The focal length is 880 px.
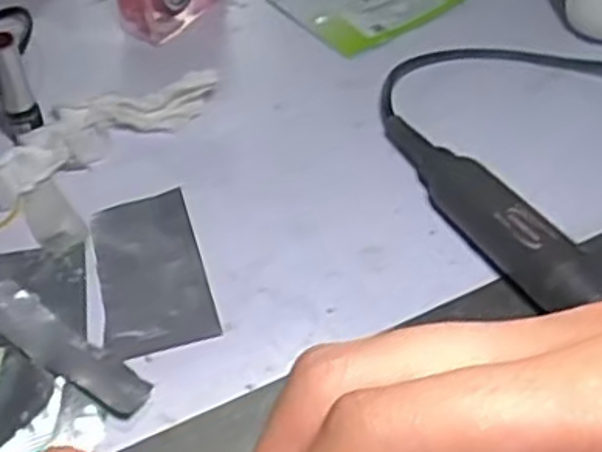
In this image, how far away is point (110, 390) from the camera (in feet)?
1.12

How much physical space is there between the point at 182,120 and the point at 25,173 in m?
0.08

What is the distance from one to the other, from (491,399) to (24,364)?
25.7 centimetres

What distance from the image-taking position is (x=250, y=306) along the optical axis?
37.6 centimetres

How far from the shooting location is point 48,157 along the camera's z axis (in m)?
0.41

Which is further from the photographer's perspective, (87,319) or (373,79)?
(373,79)

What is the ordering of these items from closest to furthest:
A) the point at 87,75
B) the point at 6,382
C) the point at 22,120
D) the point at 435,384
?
the point at 435,384 < the point at 6,382 < the point at 22,120 < the point at 87,75

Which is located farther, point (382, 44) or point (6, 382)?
point (382, 44)

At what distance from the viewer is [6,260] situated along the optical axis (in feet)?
1.30

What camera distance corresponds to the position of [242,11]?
52.2 centimetres

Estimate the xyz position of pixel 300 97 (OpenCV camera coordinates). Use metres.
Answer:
(-0.001, -0.068, 0.466)

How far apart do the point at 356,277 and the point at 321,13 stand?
18.9 centimetres

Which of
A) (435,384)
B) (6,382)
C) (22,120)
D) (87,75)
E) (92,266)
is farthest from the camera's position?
(87,75)

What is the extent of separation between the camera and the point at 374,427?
13.8 centimetres

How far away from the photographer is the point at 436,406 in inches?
5.44

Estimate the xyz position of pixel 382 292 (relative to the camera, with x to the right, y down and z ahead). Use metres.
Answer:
(0.034, 0.028, 0.378)

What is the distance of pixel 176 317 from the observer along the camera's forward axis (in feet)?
1.22

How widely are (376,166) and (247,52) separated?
0.11 metres

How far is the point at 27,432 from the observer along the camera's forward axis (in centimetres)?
33.2

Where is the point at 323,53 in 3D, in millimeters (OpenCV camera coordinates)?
(12, -95, 488)

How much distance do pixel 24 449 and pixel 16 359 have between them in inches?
1.59

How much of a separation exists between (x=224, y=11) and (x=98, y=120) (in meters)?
0.12

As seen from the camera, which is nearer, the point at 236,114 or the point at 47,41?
the point at 236,114
